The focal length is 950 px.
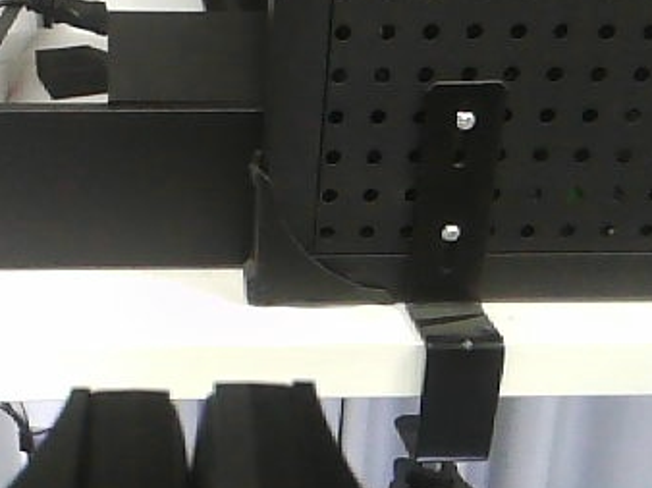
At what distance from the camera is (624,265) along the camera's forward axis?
407 millimetres

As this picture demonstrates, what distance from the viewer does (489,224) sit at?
0.386m

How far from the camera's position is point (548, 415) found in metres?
1.302

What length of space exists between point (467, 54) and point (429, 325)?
10.5 cm

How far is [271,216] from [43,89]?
0.251 m

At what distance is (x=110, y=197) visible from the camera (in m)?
0.392

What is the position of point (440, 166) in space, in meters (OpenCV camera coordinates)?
(0.043, -0.029, 0.371)

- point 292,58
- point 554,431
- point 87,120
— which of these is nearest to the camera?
point 292,58

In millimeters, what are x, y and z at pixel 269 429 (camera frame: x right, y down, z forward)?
(-6, 20, 102)

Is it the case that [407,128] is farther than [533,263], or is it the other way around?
[533,263]

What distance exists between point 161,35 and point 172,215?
2.99 inches

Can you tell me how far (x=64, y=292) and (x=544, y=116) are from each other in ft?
0.669

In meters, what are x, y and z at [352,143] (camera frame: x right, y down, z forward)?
(0.010, -0.038, 0.364)

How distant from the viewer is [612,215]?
0.396 m

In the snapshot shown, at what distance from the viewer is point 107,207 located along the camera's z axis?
394 millimetres

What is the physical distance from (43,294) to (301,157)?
12.4 cm

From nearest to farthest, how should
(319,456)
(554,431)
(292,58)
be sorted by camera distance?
(319,456) → (292,58) → (554,431)

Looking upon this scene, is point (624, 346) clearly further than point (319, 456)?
Yes

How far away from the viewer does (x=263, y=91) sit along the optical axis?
362 millimetres

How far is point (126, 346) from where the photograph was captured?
1.190 feet

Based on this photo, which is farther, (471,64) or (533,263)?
(533,263)

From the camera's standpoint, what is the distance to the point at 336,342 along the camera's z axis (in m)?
0.376

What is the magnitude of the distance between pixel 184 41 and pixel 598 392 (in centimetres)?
21.8
